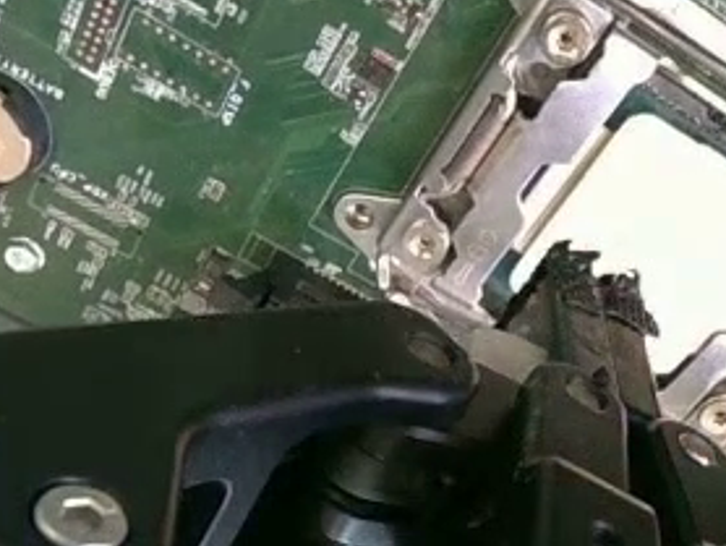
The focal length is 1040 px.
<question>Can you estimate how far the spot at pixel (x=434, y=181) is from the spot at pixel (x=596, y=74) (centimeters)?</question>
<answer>The distance from the spot at pixel (x=596, y=74) to the spot at pixel (x=434, y=181) is 3.4 cm.</answer>
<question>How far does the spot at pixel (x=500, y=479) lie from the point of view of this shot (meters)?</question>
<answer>The z-distance from the camera to the spot at pixel (x=500, y=479) is 0.105 m.</answer>
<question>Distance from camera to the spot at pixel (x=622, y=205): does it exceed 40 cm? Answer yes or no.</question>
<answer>no</answer>
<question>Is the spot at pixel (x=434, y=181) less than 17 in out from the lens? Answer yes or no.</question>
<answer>yes</answer>
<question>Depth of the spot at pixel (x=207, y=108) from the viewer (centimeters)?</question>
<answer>In camera coordinates, the spot at pixel (x=207, y=108) has a depth of 19.5 cm.</answer>
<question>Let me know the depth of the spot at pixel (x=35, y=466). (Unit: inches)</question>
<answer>Seen from the camera, the spot at pixel (x=35, y=466) lies at a depth of 2.9 in.</answer>
